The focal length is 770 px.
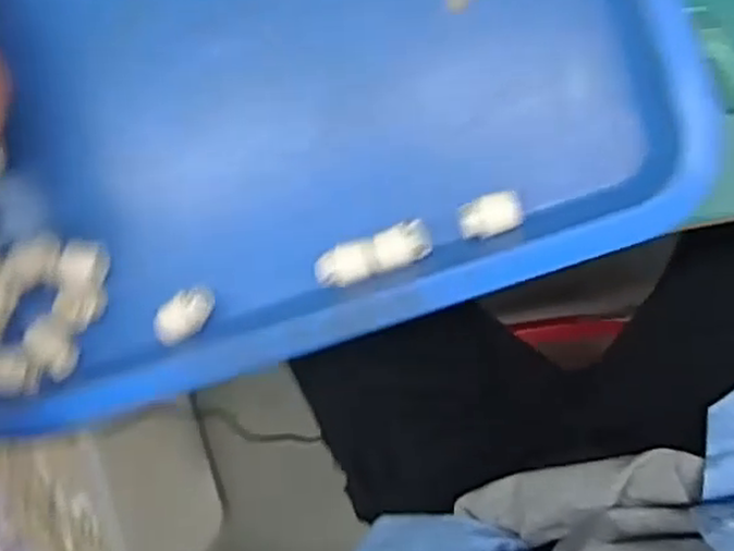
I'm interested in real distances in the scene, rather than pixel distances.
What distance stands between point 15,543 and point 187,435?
1.183ft

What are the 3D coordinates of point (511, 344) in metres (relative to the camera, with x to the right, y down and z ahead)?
(0.115, 0.055, 0.610)

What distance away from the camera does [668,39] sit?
13.89 inches

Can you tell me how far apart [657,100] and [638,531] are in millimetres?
243

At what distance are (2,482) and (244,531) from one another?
389mm

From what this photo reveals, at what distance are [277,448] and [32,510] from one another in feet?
1.204

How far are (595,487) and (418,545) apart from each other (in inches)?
5.37

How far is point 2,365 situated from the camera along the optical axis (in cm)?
42.9

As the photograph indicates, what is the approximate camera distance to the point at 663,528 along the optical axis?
435 millimetres

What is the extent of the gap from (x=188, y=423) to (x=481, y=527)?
707 millimetres

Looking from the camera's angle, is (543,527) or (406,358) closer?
(543,527)

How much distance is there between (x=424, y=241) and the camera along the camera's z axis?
1.278 feet

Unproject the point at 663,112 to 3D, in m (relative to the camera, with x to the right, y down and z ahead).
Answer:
(0.141, -0.077, 0.363)

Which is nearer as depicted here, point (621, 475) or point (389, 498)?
point (621, 475)

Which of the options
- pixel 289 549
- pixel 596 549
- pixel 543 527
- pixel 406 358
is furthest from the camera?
pixel 289 549

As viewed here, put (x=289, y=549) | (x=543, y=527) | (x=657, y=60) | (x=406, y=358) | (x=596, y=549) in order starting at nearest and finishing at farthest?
(x=657, y=60) → (x=596, y=549) → (x=543, y=527) → (x=406, y=358) → (x=289, y=549)

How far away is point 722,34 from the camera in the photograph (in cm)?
51.0

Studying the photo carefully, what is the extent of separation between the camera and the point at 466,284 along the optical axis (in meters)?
0.385

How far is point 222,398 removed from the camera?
117.5 centimetres

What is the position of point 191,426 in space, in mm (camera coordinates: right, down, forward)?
(-265, 228, 1155)

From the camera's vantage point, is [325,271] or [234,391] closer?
[325,271]

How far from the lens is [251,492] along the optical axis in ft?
3.850

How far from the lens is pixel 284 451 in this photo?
3.920 ft
